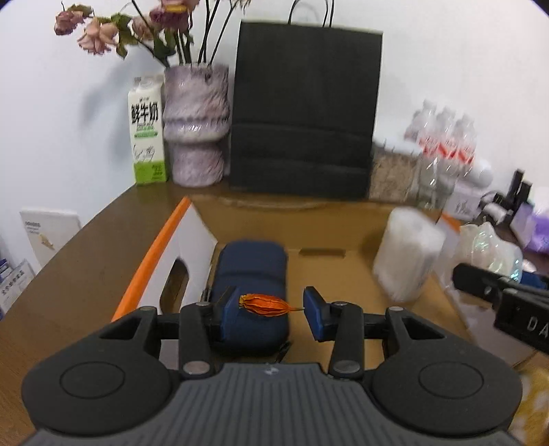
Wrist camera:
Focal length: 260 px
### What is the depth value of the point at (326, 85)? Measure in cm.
around 39.0 cm

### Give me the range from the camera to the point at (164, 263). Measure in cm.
around 19.7 cm

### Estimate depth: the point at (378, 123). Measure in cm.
around 51.6 cm

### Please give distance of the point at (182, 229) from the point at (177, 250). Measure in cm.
around 2.9 cm

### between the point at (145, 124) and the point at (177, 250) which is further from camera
the point at (145, 124)

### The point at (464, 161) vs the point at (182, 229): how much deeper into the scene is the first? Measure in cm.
around 23.5 cm

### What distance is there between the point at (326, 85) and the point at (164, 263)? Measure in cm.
around 38.6 cm

